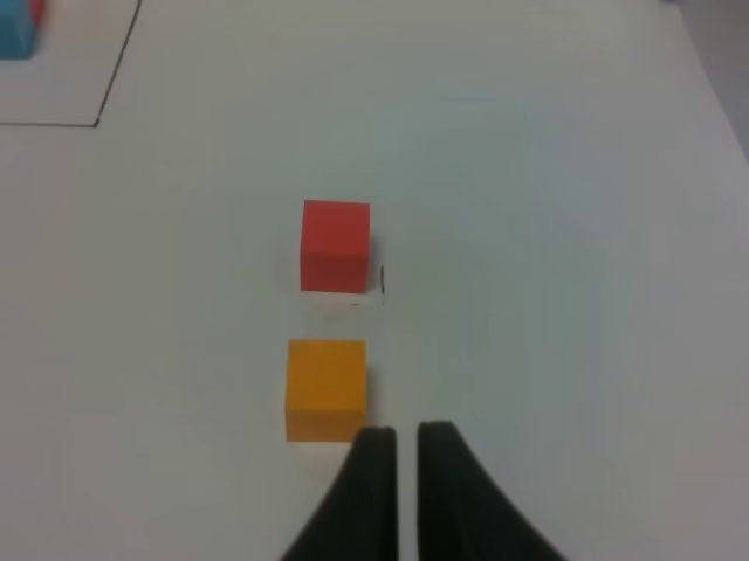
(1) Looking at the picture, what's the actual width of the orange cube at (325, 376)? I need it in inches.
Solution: 1.5 inches
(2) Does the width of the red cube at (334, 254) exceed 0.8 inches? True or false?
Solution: true
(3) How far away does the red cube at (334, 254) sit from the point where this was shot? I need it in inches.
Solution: 16.1 inches
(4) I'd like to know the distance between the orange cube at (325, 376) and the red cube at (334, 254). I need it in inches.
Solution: 3.2 inches
